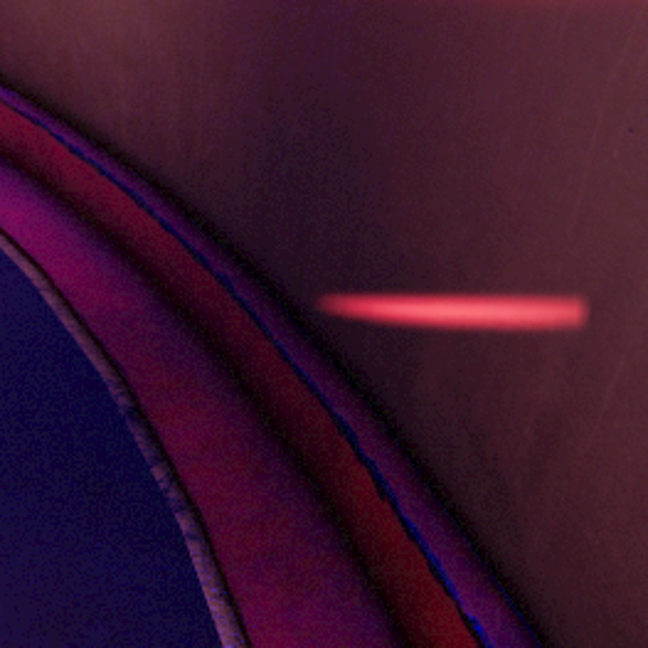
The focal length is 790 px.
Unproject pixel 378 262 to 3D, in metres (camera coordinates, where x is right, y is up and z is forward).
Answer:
(0.71, 0.67, 9.86)

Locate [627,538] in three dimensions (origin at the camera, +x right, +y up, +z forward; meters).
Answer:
(2.41, -1.70, 5.81)

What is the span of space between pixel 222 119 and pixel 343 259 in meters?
4.03

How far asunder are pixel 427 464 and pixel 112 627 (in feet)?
12.6

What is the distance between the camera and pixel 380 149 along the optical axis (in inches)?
379

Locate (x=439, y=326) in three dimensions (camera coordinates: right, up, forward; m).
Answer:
(1.29, -0.08, 8.61)

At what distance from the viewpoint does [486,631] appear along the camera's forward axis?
22.8 ft

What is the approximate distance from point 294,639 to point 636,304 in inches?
199

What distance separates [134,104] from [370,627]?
11218mm

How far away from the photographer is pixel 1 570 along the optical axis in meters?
8.79

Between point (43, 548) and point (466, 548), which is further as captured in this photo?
point (43, 548)

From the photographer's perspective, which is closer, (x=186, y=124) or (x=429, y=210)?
(x=429, y=210)

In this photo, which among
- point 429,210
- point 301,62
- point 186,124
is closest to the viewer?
point 429,210

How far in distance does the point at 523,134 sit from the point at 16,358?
342 inches

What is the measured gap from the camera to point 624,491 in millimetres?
5883

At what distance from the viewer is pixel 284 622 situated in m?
8.39

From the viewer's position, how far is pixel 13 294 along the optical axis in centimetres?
1444

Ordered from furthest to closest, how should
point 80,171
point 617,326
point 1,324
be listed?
1. point 80,171
2. point 1,324
3. point 617,326

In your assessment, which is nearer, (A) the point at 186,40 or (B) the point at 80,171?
(A) the point at 186,40

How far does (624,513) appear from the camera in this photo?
586 cm

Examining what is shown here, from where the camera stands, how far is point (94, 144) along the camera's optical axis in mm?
17638

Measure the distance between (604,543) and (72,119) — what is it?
50.7 feet

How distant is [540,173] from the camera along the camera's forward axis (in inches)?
275
